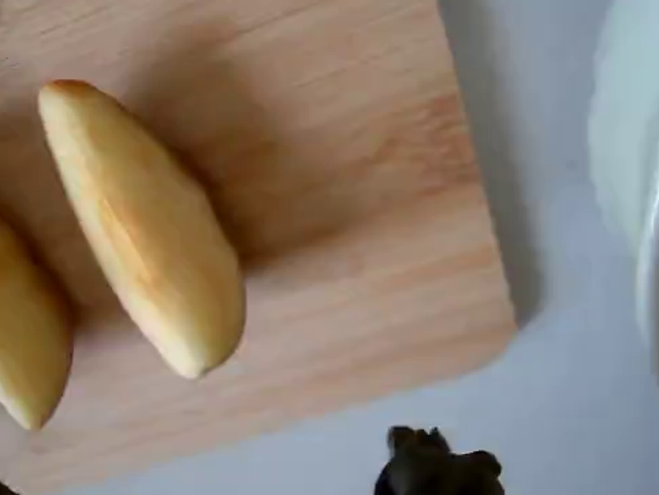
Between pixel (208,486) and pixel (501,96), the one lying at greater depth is pixel (208,486).
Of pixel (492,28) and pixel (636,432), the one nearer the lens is pixel (492,28).
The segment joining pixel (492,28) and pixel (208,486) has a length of 19 cm.
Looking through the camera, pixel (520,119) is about 15 cm away.
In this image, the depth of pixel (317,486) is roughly 20 cm.
